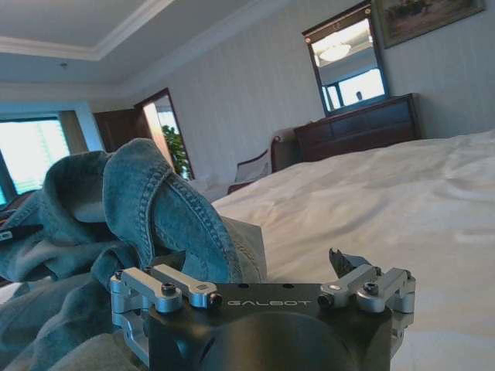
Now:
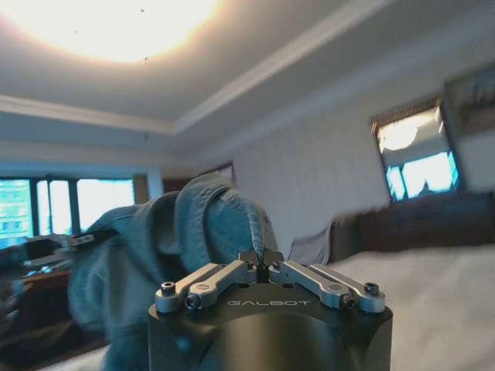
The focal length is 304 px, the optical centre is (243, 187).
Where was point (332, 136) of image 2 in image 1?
[268, 53]
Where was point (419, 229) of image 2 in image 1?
[350, 139]
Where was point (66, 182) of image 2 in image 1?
out of view
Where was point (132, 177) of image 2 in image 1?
[58, 115]
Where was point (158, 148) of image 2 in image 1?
[82, 79]
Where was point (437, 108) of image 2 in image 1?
[366, 21]
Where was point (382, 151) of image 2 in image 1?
[316, 66]
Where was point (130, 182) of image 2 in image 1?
[56, 121]
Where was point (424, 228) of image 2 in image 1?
[354, 138]
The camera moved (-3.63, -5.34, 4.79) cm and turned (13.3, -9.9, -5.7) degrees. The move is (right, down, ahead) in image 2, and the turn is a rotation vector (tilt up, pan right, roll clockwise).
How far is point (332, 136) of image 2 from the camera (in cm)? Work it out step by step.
Same point in image 1: (268, 53)
Lens distortion: small
Corrected for the turn = (268, 53) rotated by (-13.3, 9.9, 5.7) degrees = (328, 133)
Shift in x = 328 − 332 = -4 px, too small to triangulate
Depth ≈ 384.9 cm
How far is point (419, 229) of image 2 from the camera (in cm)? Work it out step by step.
Same point in image 1: (350, 139)
Lens distortion: small
Corrected for the turn = (350, 139) rotated by (-13.3, 9.9, 5.7) degrees = (414, 224)
Shift in x = 414 − 419 = -5 px, too small to triangulate
Depth ≈ 273.0 cm
